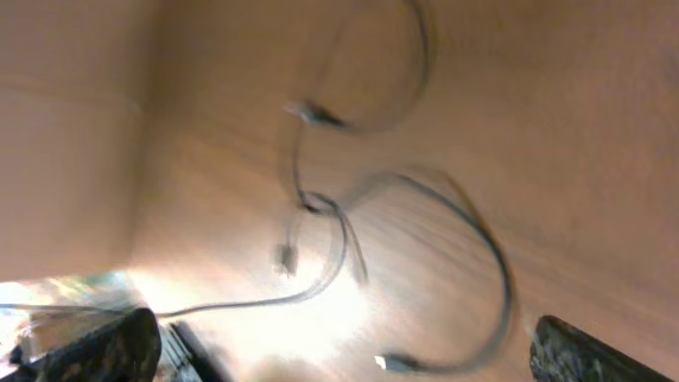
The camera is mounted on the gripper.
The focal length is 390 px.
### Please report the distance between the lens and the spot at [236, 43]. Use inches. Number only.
19.3

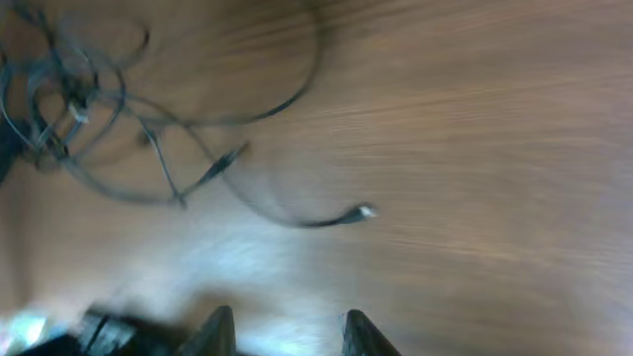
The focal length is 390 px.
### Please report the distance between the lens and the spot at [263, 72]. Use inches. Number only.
15.4

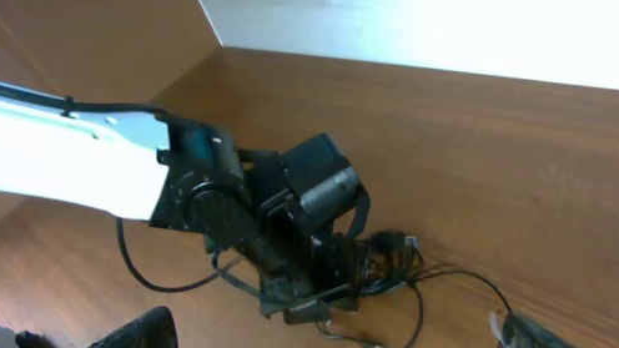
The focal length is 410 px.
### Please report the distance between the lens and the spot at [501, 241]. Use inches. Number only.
18.9

